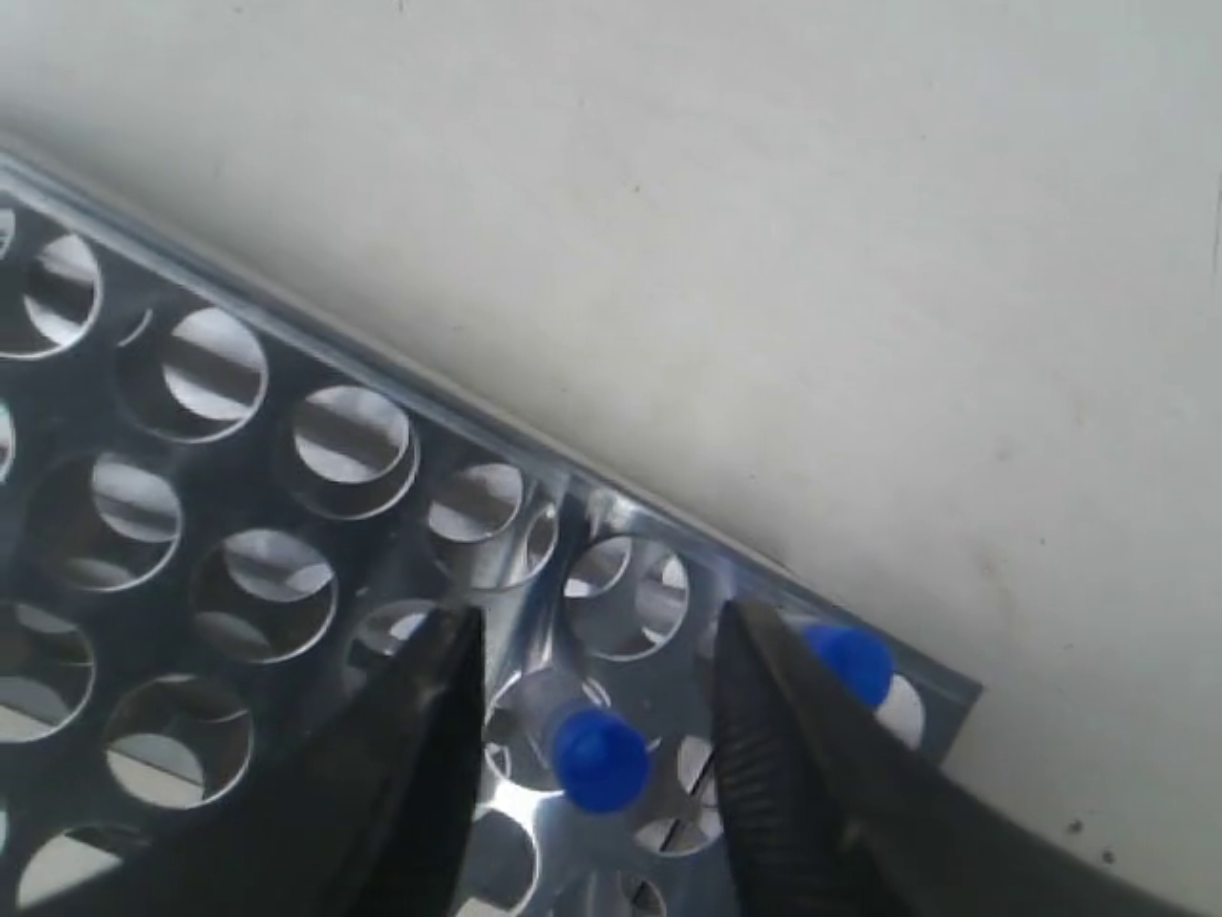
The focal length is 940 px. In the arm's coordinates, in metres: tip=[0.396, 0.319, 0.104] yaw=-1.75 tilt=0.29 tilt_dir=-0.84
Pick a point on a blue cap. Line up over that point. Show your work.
Blue cap: pixel (600, 755)
Going straight down, the gripper lands at: (561, 583)
Error right in the image: about 0.000 m
Error up in the image: about -0.013 m
Image right, in the arm's axes = (cos(yaw), sin(yaw)) = (cos(-1.75), sin(-1.75)) = (-0.178, -0.984)
Image up, in the arm's axes = (-sin(yaw), cos(yaw)) = (0.984, -0.178)
Move = error right * image right + error up * image up = 0.000 * (-0.178, -0.984) + (-0.013) * (0.984, -0.178) = (-0.013, 0.002) m
Goal = tip + move = (0.396, 0.319) + (-0.013, 0.002) = (0.383, 0.321) m
Length of the move = sqrt((-0.013)^2 + 0.002^2) = 0.013 m
Lined up to begin with (within 0.02 m)? 0.013 < 0.02, so yes
